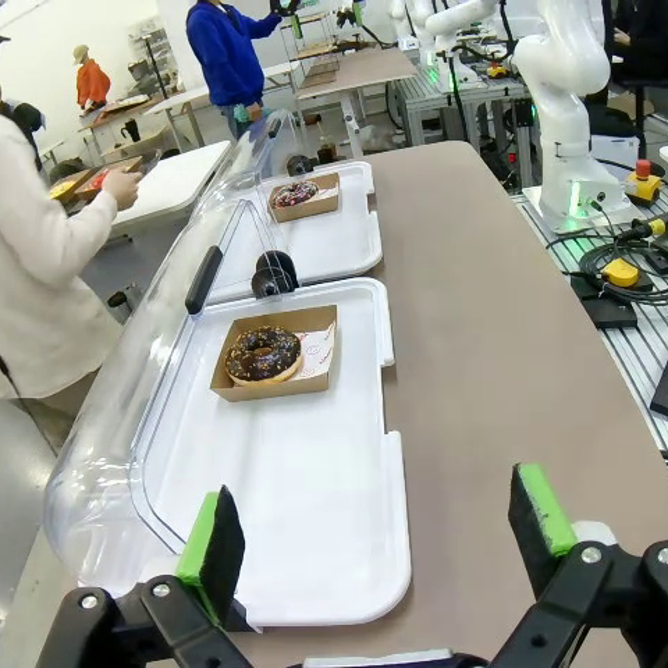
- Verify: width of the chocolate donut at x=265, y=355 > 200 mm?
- No.
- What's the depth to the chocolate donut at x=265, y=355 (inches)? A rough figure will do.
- 23 in.
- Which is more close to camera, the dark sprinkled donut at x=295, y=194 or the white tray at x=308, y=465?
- The white tray.
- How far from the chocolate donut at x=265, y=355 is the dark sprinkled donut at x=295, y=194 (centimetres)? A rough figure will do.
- 46 cm.
